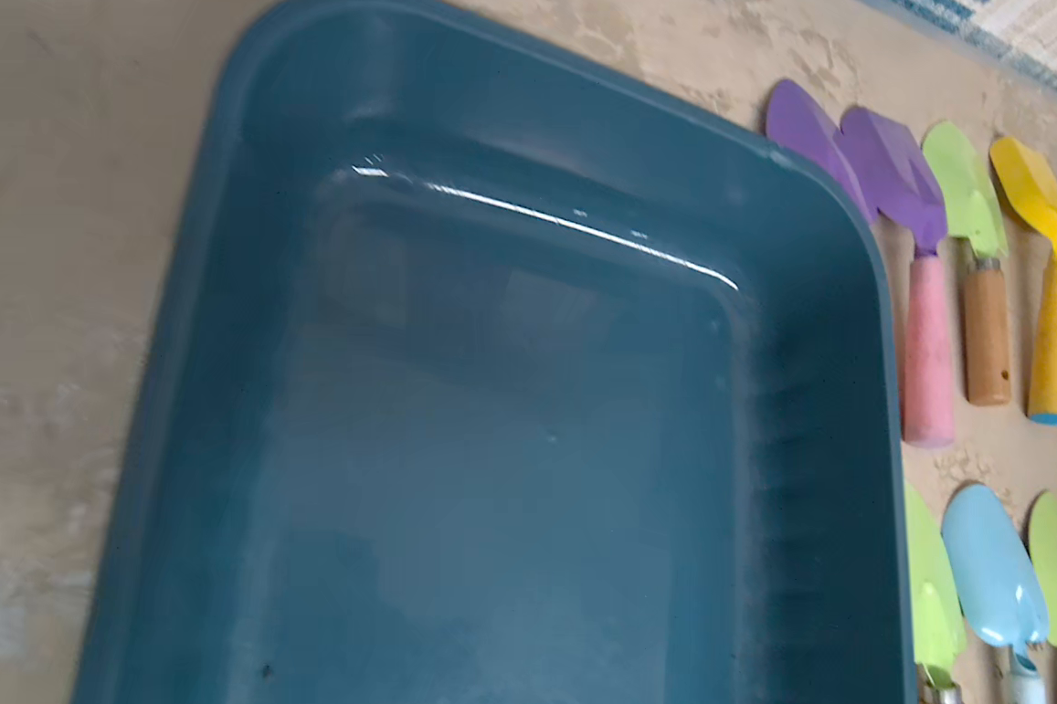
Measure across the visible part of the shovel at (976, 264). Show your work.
Physical size ≈ 18.4 cm
Edge pixels: (951, 123), (1002, 404)
Apparent size = √((1002 − 951)² + (404 − 123)²) = 286 px
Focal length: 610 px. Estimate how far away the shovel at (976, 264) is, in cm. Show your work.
Distance from the camera = focal length × physical size / apparent size = 610 × 18.4 / 286 = 39.2 cm
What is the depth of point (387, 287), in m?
0.226
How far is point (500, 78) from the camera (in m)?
0.214
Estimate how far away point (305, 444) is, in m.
0.208
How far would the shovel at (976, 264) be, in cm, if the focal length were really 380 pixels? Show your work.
Distance from the camera = focal length × physical size / apparent size = 380 × 18.4 / 286 = 24.4 cm
